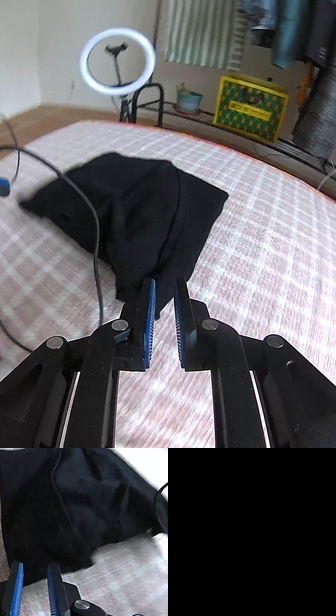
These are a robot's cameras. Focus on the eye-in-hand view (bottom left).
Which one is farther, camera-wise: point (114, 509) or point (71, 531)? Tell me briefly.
Looking at point (114, 509) and point (71, 531), the one further back is point (114, 509).
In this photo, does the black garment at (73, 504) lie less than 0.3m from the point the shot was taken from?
Yes
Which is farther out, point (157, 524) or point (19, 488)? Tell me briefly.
Of point (157, 524) and point (19, 488), the one farther from the camera is point (157, 524).
